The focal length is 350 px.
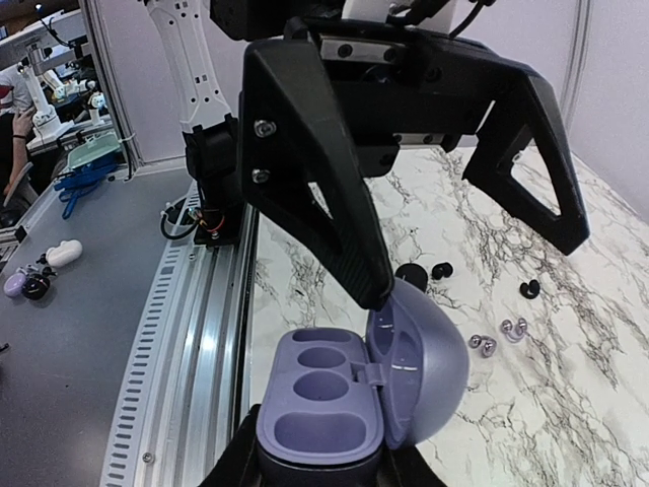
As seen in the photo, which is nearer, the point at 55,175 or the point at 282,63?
the point at 282,63

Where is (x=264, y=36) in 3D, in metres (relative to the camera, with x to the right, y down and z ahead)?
(-0.035, -0.136, 0.204)

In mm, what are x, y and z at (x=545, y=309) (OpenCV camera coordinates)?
(273, 82, 352)

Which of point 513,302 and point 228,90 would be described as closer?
point 513,302

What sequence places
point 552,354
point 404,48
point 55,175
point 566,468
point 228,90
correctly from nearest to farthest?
point 404,48 < point 566,468 < point 552,354 < point 228,90 < point 55,175

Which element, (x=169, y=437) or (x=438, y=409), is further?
(x=169, y=437)

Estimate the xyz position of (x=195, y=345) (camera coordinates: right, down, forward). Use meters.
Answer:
(-0.132, 0.114, 0.356)

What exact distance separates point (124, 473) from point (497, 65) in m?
0.407

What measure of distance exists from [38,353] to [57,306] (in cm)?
8.1

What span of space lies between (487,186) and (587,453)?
0.289 m

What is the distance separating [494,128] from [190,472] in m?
0.341

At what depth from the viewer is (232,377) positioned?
0.325m

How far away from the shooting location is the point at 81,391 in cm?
30.9

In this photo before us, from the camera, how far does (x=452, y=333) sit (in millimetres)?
65

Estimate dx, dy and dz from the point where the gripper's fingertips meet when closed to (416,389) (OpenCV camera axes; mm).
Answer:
(17, -25, -36)

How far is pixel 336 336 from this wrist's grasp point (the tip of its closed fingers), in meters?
0.026

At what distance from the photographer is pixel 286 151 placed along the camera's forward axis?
0.382 feet

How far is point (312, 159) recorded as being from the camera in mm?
91

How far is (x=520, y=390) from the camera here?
0.929 feet

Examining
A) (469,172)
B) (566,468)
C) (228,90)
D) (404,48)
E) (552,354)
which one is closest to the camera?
(404,48)

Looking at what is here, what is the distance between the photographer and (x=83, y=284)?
17.21 inches

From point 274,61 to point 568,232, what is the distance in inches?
4.96

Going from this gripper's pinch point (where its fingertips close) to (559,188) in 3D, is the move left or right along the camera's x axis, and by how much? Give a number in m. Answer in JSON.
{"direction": "right", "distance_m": 0.097}

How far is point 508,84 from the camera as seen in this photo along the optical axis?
13.2 centimetres

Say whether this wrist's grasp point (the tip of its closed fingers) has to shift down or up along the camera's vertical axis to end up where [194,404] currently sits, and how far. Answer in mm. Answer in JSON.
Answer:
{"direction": "down", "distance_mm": 107}

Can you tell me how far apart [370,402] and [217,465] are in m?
0.036

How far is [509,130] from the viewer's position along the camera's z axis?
140 millimetres
